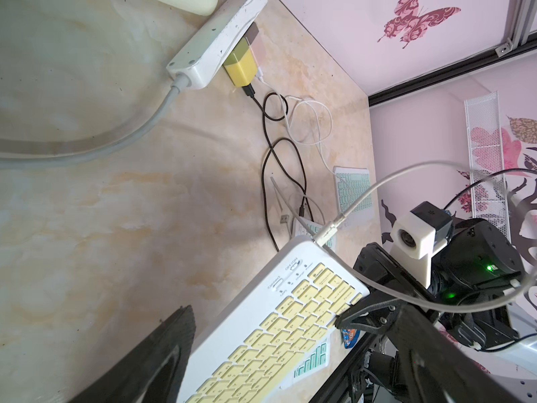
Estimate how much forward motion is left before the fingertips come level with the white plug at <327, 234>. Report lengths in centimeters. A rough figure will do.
6 cm.
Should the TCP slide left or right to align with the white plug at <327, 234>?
Right.
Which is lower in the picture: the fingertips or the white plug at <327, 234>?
The fingertips.
